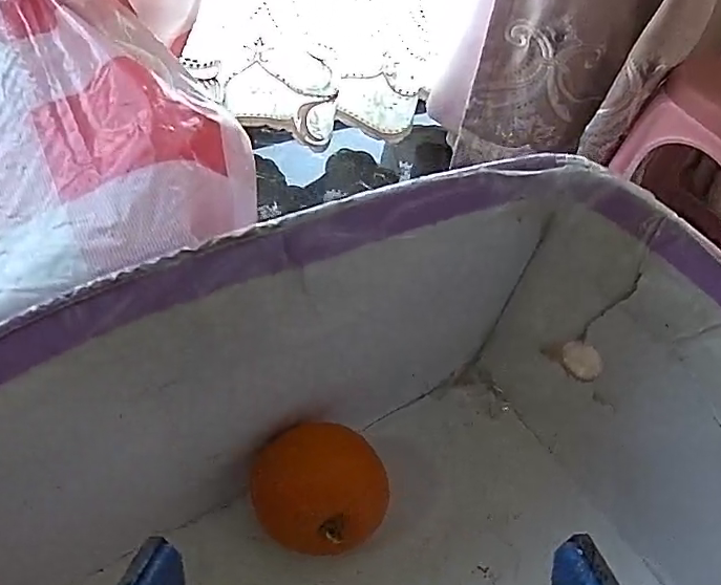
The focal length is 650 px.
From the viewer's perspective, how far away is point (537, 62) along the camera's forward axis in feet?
3.02

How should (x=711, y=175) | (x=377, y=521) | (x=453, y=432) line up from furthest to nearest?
(x=711, y=175)
(x=453, y=432)
(x=377, y=521)

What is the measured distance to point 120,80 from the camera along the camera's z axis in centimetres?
18.0

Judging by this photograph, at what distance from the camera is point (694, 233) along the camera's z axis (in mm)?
171

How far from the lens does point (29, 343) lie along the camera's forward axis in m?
0.12

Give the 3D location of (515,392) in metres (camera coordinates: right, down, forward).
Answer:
(0.063, 0.040, 0.254)

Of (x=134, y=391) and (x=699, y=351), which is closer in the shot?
(x=134, y=391)

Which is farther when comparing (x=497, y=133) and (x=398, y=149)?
(x=398, y=149)

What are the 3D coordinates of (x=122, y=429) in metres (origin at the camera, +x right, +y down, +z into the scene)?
(-0.062, 0.034, 0.157)

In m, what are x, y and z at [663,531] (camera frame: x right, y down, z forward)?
(0.114, 0.086, 0.210)

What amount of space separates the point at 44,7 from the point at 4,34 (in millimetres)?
21

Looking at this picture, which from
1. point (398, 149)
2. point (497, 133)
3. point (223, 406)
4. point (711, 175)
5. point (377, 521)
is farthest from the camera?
point (711, 175)

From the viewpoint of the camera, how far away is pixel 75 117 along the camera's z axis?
172 mm

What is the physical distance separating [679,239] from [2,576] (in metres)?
0.23

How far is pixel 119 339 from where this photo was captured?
138mm

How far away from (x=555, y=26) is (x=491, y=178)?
824 mm

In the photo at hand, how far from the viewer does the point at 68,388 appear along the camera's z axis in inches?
5.37

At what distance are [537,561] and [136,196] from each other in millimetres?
183

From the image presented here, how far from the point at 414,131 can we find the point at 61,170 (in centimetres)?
104.4

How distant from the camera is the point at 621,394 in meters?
0.21

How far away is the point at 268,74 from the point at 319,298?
92.8cm

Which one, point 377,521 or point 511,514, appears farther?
point 511,514

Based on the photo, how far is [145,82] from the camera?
0.590 feet
